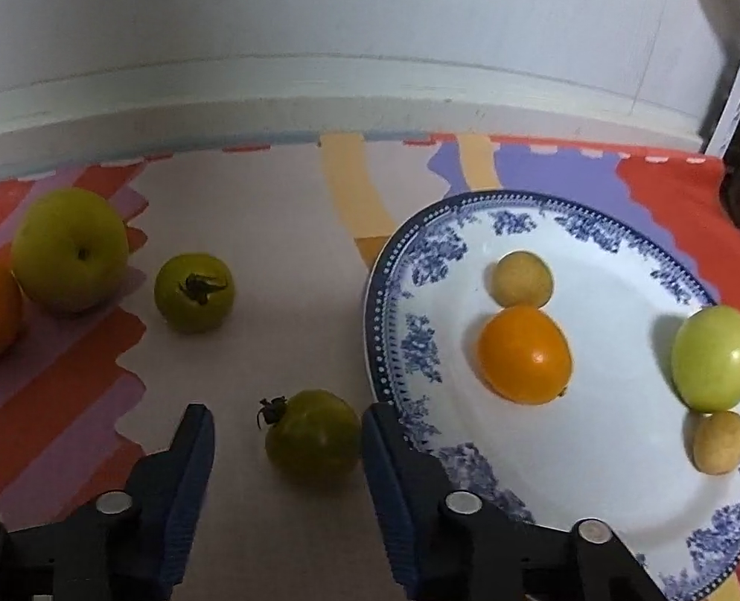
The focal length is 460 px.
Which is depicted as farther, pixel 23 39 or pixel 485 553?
pixel 23 39

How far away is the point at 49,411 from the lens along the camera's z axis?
0.416 ft

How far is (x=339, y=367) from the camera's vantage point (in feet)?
0.540

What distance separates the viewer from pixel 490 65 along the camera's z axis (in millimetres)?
266

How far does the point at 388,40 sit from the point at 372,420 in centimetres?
21.9

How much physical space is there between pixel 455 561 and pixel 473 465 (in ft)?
0.226

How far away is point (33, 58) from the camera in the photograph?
167 millimetres

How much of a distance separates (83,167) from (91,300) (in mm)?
107

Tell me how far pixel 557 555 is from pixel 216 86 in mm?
244

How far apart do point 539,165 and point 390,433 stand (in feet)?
0.802

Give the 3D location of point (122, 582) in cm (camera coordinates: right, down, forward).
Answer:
(-3.8, 4.7, 5.7)

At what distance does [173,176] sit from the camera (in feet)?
0.710

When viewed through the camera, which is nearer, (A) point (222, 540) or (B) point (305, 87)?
(A) point (222, 540)

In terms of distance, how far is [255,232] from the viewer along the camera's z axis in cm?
20.6

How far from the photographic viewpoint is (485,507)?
0.079 m

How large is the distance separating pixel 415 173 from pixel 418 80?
0.059 m

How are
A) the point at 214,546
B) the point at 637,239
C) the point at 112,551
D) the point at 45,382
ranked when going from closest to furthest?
the point at 112,551, the point at 214,546, the point at 45,382, the point at 637,239

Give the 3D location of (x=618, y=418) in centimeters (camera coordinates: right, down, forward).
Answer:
(10.4, 4.8, 16.5)

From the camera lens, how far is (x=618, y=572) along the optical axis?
6.0 cm

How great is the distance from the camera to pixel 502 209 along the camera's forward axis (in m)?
0.235

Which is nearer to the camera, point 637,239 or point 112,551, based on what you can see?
point 112,551

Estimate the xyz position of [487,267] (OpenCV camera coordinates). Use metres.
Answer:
(0.055, -0.015, 0.209)

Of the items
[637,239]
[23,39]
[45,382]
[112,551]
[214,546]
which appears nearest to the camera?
[112,551]
